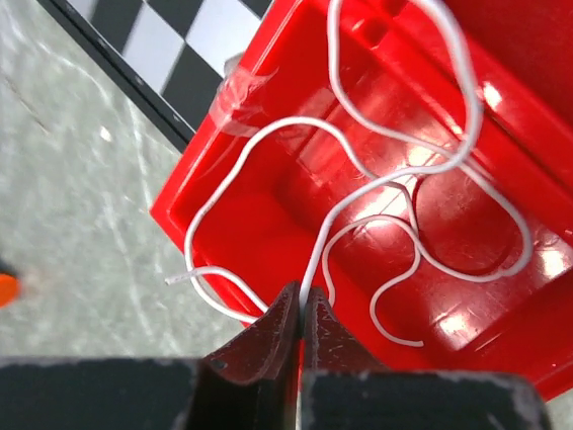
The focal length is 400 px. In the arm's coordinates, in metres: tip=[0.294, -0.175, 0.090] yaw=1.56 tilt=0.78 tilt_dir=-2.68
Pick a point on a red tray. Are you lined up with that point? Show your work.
Red tray: at (554, 324)
Where the gripper would land if lowered vertically: (368, 254)
Error right in the image ≈ 0.089 m
Error up in the image ≈ -0.017 m
Image right, in the arm's axes = (cos(yaw), sin(yaw)) = (cos(1.56), sin(1.56)) = (0.011, 1.000)
Image up, in the arm's axes = (-sin(yaw), cos(yaw)) = (-1.000, 0.011)
Move = error right × image right + error up × image up = 0.089 × (0.011, 1.000) + (-0.017) × (-1.000, 0.011) = (0.018, 0.089) m
Target = tip + move = (0.294, -0.175) + (0.018, 0.089) = (0.312, -0.086) m
Distance to move = √(0.018² + 0.089²) = 0.091 m
Lined up (within 0.02 m)? 0.091 ≥ 0.02, so no
